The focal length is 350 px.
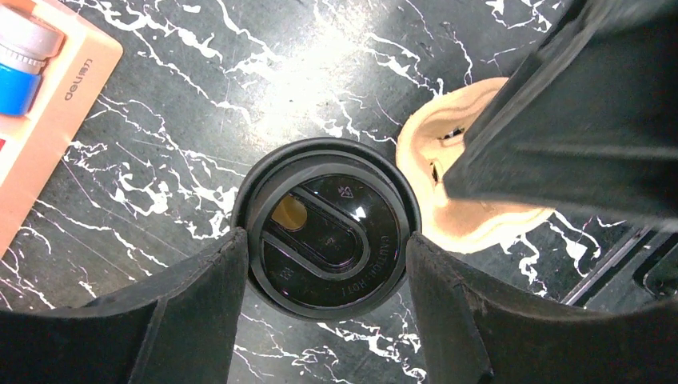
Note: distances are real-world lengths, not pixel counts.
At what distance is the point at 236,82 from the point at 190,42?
0.042 m

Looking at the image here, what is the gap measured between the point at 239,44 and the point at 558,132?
212 millimetres

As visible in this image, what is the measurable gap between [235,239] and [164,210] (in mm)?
162

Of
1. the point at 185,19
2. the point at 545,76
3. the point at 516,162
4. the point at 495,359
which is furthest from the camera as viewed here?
the point at 185,19

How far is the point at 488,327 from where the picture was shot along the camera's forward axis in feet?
0.235

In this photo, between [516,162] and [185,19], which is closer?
[516,162]

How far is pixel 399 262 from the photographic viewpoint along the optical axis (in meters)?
0.151

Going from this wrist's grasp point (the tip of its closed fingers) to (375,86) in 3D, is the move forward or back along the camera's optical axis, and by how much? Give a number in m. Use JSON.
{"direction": "forward", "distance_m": 0.108}

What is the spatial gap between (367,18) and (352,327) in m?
0.243

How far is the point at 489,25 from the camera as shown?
25.4cm

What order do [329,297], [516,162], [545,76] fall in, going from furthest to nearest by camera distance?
[329,297] > [516,162] > [545,76]

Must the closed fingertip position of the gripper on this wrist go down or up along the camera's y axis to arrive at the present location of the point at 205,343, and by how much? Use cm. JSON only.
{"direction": "down", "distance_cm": 2.4}

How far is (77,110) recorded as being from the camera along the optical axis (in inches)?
9.29

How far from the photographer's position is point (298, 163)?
0.149 metres

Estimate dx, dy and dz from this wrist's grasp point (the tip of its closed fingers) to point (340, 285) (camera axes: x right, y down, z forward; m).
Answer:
(0.006, 0.022, 0.002)

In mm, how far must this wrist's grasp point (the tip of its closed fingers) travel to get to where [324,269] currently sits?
14

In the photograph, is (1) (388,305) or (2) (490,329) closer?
(2) (490,329)

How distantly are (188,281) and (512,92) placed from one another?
5.83 inches

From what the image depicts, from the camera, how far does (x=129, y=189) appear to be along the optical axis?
10.23 inches

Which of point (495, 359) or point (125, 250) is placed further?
point (125, 250)

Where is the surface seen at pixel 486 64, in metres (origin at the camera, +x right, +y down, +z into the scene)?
(0.116, -0.099, 0.259)

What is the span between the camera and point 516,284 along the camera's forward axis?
0.960ft

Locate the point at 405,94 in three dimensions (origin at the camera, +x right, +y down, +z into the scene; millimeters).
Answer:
(55, -75, 259)

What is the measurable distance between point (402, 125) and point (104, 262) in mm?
255

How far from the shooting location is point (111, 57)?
0.234 meters

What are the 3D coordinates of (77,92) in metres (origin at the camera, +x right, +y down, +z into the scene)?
(-0.169, -0.068, 0.226)

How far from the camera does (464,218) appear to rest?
0.805 ft
